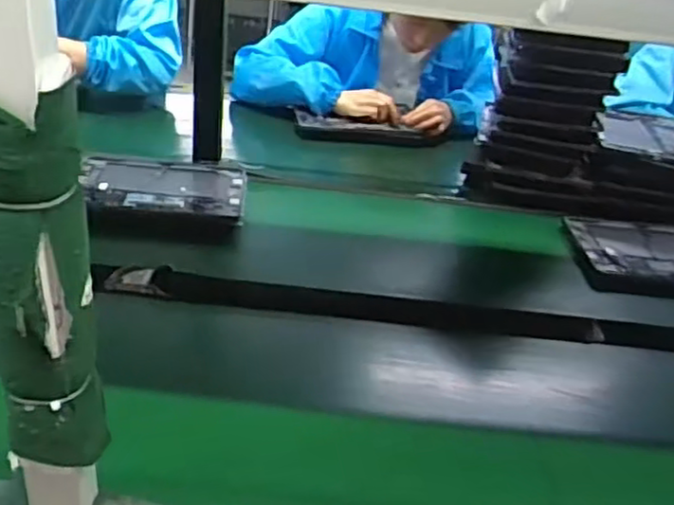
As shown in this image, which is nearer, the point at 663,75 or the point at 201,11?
the point at 201,11

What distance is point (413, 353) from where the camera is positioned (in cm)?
101.8

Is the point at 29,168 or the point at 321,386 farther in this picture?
the point at 321,386

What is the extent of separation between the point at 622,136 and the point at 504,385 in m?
0.61

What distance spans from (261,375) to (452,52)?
842 mm

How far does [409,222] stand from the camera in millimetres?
1352

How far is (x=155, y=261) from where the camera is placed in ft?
3.67

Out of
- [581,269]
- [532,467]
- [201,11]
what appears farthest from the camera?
[581,269]

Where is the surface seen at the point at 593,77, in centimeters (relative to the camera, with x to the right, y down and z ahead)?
(41.5, -28.5, 112.6)

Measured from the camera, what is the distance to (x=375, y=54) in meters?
1.49

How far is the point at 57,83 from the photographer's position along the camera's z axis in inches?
13.53

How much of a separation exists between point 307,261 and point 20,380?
1.19m

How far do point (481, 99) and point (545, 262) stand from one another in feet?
1.47

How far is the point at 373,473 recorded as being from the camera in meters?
0.72

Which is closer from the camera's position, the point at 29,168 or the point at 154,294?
the point at 29,168

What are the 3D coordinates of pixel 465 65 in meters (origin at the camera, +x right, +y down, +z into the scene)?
(0.289, -0.420, 1.545)

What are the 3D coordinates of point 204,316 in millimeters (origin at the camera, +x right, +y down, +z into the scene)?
(-217, 105, 1102)

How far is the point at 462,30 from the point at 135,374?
0.95 metres

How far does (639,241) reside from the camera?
117.9 centimetres

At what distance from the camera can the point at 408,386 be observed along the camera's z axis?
1057mm

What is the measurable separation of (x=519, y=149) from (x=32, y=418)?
104.5 cm

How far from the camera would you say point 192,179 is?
1.07m

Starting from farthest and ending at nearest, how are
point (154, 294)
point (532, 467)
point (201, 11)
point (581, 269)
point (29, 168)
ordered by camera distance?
point (581, 269) > point (201, 11) > point (154, 294) > point (532, 467) > point (29, 168)
